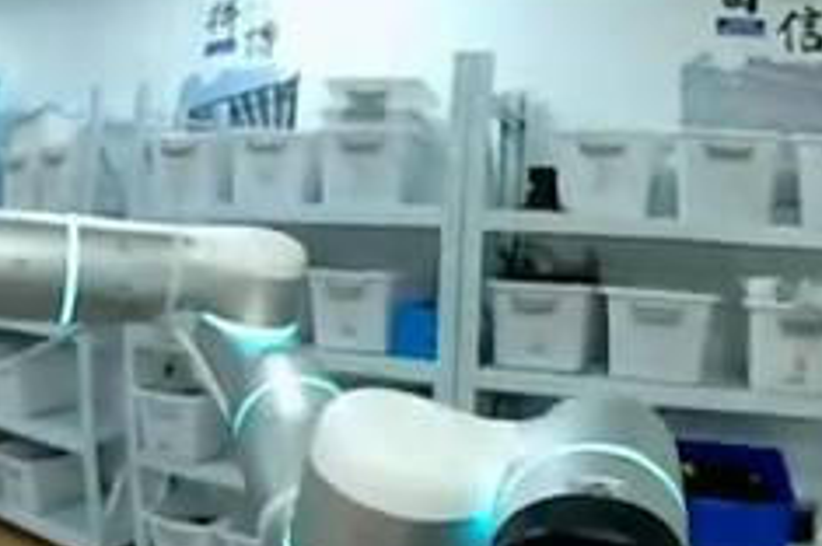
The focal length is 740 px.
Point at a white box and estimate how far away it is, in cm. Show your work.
Location: (547, 323)
Edge pixels: (495, 322), (596, 330)
Size in pixels = sqrt((596 - 495)^2 + (330 - 322)^2) = 101 px
True size ≈ 26.6 cm
Depth = focal length * true size / size in pixels = 740 * 26.6 / 101 = 194.9 cm
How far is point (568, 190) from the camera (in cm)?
192.0
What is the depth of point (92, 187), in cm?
220.4
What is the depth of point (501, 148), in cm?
223.9
